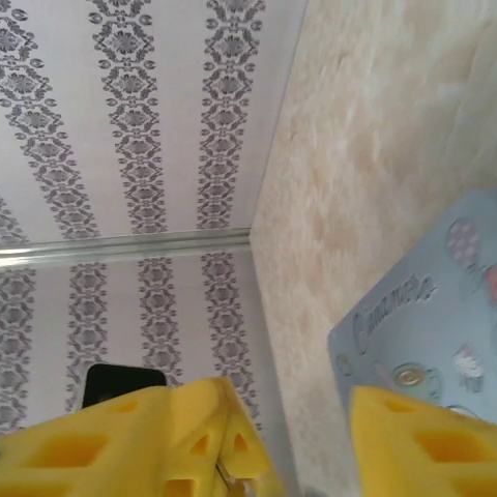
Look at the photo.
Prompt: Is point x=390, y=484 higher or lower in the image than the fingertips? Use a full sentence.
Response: Point x=390, y=484 is lower in the image.

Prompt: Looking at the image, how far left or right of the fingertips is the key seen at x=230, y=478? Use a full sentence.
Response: To line the gripper up with the key seen at x=230, y=478, it needs to move 0.9 cm to the left.

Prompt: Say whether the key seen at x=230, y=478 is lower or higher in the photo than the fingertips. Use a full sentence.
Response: In the photo, the key seen at x=230, y=478 appears lower than the fingertips.

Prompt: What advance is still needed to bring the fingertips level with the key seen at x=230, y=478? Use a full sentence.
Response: The forward distance from the fingertips along the approach axis to the key seen at x=230, y=478 is 0.9 cm.

